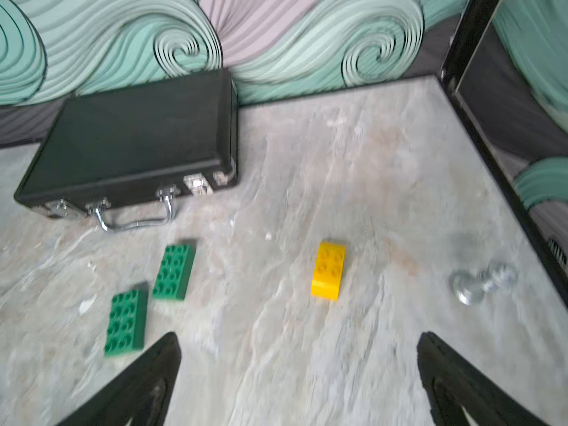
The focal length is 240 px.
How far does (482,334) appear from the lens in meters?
0.24

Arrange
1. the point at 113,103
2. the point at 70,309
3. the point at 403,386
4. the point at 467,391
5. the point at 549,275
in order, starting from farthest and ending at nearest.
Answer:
the point at 113,103, the point at 70,309, the point at 549,275, the point at 403,386, the point at 467,391

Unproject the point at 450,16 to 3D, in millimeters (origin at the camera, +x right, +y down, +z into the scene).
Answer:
(288, -318, 397)

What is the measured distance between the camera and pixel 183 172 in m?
0.33

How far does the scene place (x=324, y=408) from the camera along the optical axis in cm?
23.6

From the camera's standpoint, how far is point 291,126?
1.374 ft

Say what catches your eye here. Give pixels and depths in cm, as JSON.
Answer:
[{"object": "green studded brick", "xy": [174, 273], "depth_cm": 30.4}, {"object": "shiny metal handle", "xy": [135, 224], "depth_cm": 36.3}]

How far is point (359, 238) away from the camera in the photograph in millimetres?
310

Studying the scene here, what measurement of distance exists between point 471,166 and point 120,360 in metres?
0.51

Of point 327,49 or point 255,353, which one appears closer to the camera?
point 255,353

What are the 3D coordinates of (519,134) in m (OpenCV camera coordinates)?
(0.342, -0.106, 0.329)

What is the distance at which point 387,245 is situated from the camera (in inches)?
11.78

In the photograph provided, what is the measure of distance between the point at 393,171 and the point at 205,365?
33.8 centimetres

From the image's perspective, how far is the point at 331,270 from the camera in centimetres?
27.7

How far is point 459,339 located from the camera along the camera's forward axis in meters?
0.24

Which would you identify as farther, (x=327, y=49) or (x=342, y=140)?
(x=327, y=49)

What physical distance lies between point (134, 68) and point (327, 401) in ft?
1.81

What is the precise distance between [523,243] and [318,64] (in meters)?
0.41
